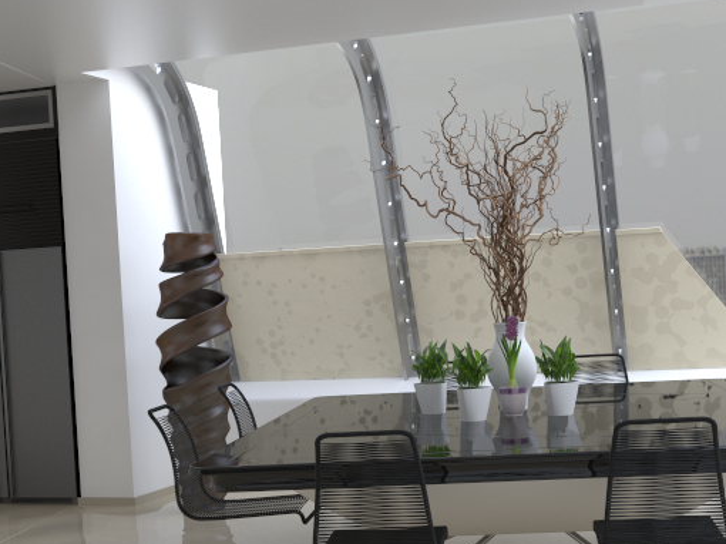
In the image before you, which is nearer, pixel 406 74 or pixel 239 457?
pixel 239 457

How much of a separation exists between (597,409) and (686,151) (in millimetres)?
3026

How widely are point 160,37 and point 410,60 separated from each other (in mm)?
2028

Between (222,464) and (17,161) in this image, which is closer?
(222,464)

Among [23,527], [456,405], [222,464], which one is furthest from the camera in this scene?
[23,527]

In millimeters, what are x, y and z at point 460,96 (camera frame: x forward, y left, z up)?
(8820, -681, 1218)

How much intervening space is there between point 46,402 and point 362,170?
2772mm

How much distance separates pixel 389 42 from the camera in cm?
871

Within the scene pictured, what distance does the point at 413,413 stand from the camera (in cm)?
627

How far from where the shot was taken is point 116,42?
295 inches

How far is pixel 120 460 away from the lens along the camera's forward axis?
8.71 metres

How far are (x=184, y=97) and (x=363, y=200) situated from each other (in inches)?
60.2

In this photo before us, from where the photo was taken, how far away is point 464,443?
495 centimetres

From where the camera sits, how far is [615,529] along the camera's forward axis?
180 inches

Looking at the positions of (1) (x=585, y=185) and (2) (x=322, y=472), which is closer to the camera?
(2) (x=322, y=472)

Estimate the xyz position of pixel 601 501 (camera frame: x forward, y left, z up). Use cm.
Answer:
(501, -96, -93)

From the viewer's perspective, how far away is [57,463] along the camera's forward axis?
29.1 feet

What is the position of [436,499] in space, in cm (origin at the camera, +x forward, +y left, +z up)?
(503, -29, -91)

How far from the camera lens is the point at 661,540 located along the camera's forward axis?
172 inches

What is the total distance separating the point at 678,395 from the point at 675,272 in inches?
89.7

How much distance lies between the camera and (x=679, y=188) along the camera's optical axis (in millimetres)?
8488

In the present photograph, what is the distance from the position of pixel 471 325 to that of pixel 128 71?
301 cm

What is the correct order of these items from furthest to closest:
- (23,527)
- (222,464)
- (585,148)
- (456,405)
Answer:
1. (585,148)
2. (23,527)
3. (456,405)
4. (222,464)
